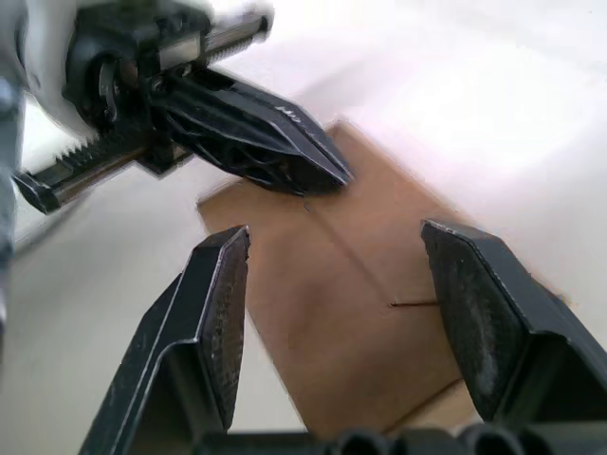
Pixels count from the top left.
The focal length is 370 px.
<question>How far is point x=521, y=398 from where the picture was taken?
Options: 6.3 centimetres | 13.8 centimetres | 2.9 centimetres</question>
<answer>6.3 centimetres</answer>
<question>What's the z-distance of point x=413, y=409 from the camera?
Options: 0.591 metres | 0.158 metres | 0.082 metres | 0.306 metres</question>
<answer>0.082 metres</answer>
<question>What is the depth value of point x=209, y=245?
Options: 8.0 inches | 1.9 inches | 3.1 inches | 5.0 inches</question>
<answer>3.1 inches</answer>
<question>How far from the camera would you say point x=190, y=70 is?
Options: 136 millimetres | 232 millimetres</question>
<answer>136 millimetres</answer>
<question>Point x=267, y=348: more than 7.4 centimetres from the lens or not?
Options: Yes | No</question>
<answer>Yes</answer>
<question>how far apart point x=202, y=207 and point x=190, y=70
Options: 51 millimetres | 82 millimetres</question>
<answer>51 millimetres</answer>
